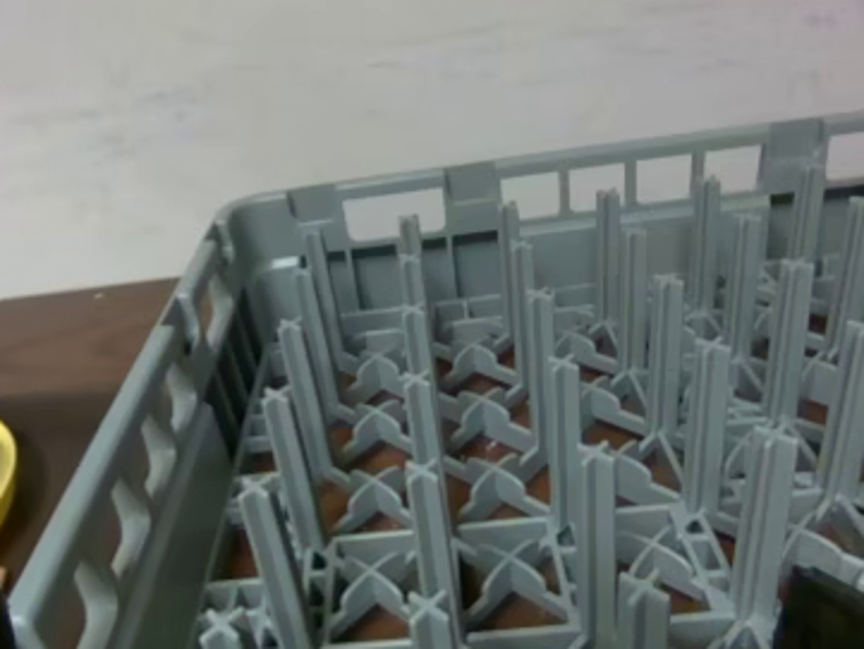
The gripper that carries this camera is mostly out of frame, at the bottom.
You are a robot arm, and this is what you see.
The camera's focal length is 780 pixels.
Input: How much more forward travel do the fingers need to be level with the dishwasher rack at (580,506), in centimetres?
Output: 13.6 centimetres.
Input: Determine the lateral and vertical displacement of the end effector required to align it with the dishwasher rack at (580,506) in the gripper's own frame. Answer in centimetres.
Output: 6.4 centimetres to the right; 7.6 centimetres down.
